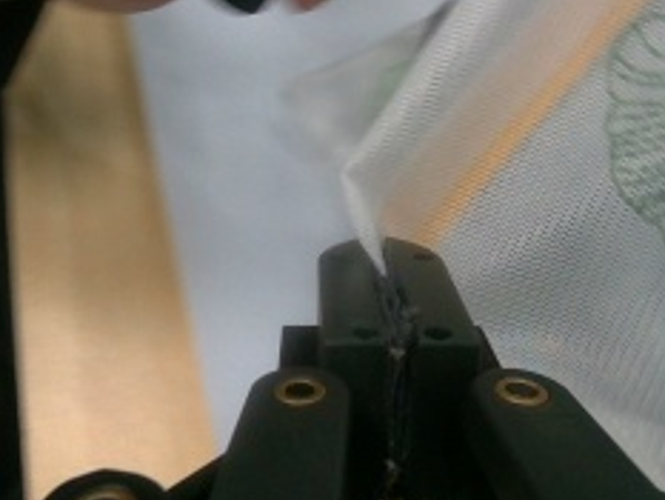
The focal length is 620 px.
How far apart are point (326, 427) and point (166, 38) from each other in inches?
10.92

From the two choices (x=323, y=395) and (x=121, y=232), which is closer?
(x=323, y=395)

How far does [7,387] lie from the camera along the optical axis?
280 millimetres

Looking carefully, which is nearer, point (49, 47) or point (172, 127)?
point (172, 127)

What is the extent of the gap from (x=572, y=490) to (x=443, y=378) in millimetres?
23

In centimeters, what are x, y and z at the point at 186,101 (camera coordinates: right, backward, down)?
(-6.7, -28.4, -6.8)

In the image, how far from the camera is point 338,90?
286 mm

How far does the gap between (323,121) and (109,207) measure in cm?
10.2

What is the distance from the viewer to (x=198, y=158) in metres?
0.268

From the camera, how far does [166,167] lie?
10.47 inches

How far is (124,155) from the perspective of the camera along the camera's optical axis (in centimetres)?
28.3

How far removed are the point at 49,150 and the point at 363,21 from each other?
0.537 ft

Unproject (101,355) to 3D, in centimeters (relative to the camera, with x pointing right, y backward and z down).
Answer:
(-9.1, -23.8, 4.1)

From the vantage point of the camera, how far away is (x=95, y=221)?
267 millimetres

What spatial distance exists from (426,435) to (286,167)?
0.654 feet

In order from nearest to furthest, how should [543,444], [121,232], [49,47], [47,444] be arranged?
[543,444]
[47,444]
[121,232]
[49,47]

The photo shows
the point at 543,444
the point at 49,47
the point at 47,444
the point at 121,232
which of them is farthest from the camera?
the point at 49,47

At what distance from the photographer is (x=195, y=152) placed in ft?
0.886

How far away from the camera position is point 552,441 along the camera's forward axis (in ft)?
0.210

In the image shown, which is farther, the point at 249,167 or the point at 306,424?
the point at 249,167

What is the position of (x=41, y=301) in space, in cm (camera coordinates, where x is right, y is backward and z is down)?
(-11.9, -24.8, 2.1)

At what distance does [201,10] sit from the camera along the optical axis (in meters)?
0.311
